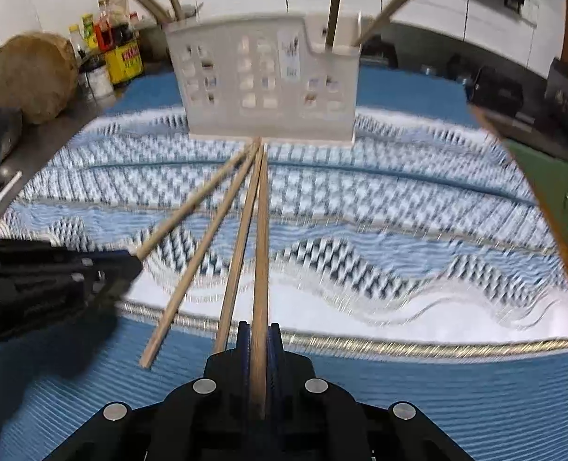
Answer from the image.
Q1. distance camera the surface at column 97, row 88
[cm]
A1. around 59.6 cm

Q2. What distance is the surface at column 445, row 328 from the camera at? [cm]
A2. around 16.2 cm

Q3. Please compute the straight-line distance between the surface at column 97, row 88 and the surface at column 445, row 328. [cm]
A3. around 88.0 cm

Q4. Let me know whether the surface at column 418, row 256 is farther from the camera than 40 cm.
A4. no

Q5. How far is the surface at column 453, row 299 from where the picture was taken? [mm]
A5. around 176 mm

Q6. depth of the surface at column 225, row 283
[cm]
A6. around 19.1 cm

